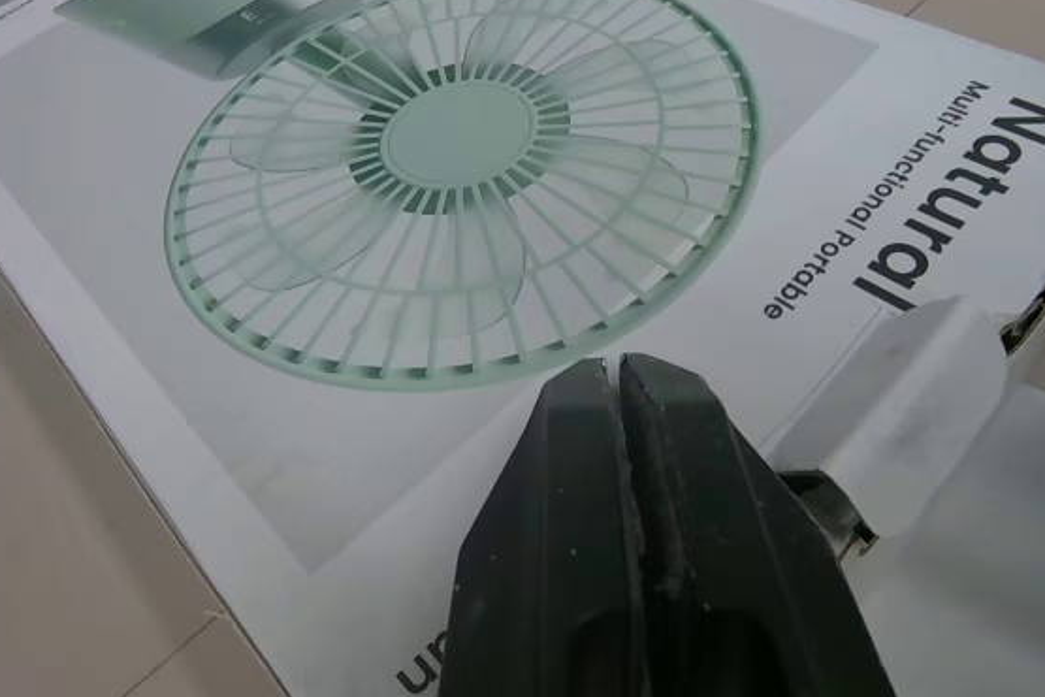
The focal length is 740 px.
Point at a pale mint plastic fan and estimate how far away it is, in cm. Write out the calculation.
Position in the image: (484, 166)
Opposite edges: (170, 255), (753, 109)
Span in pixels = √((753 - 170)² + (255 - 109)²) = 601 px
Actual span ≈ 10.5 cm
Distance from the camera = focal length · actual span / span in pixels = 740 · 10.5 / 601 = 12.9 cm
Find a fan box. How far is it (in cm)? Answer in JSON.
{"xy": [893, 164], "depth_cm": 11.9}
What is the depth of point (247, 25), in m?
0.167
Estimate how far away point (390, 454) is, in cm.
10.0
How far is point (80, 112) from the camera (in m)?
0.155
